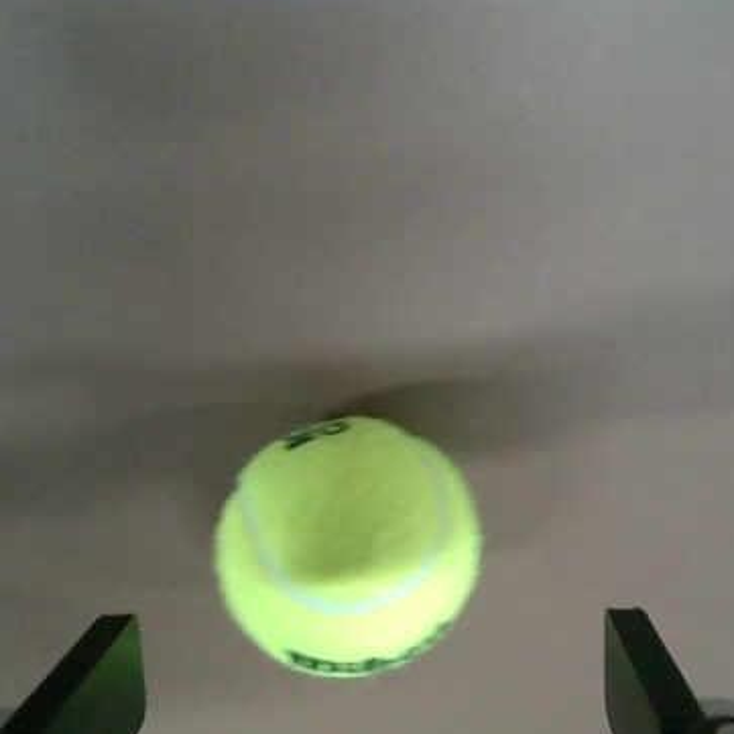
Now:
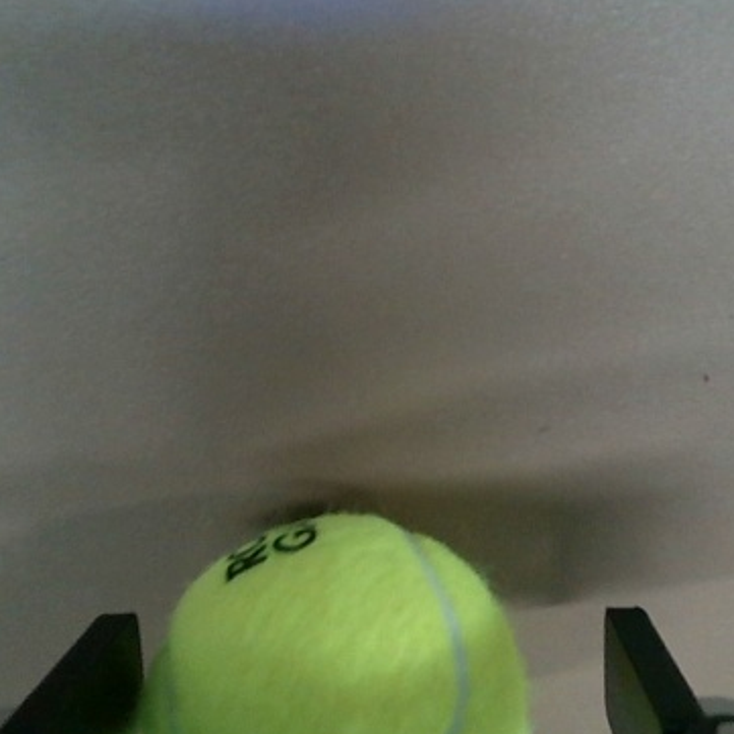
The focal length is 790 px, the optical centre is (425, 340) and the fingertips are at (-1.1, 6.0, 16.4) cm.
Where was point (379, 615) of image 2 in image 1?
[392, 475]
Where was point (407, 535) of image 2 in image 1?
[409, 433]
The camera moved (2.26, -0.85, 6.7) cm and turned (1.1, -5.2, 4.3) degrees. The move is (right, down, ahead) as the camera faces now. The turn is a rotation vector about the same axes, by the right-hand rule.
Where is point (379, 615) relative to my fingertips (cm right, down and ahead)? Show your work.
Same point in image 1: (392, 475)
Lens distortion: small
With the camera's turn undone = (392, 475) rotated by (-1.1, 5.2, -4.3) degrees = (475, 490)
Disparity in y = 490 - 615 = -125 px
Pixels from centre = 490 - 340 = 150 px
Depth = (focal length * move down - pixels from centre * move ahead) / disparity = (790 * (-0.85) - 150 * 6.7) / (-125) = (-671.5 - 1005) / (-125) = -1676.5 / (-125) = 13.4 cm
Right of the camera = (x - centre x) * depth / focal length = (379 - 425) * 13.4 / 790 = -0.8 cm
Down from the camera = (y - centre y) * depth / focal length = (615 - 340) * 13.4 / 790 = 4.7 cm
From the fingertips = (right, down, depth) - fingertips = (-0.8, 4.7, 13.4) - (-1.1, 6.0, 16.4) = (0.3, -1.3, -3.0) cm
Between the fingers? maybe
